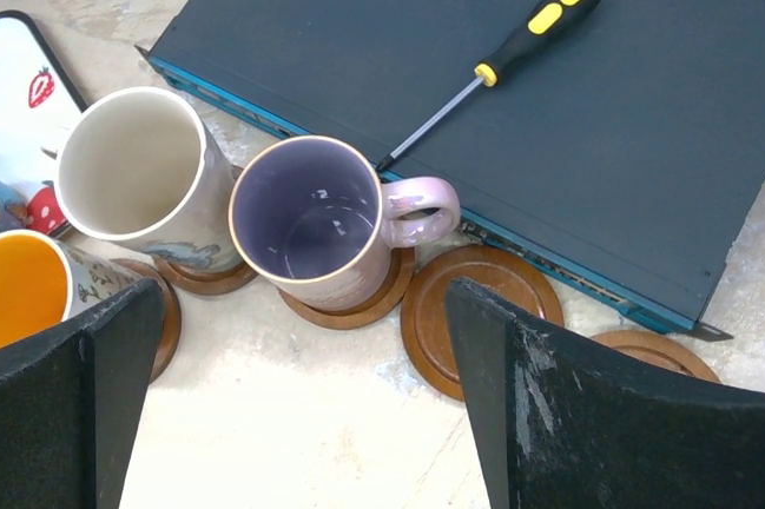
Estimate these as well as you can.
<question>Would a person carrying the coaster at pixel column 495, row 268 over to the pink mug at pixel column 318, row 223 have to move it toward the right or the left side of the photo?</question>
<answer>left</answer>
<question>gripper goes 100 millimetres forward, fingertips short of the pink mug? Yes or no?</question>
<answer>yes</answer>
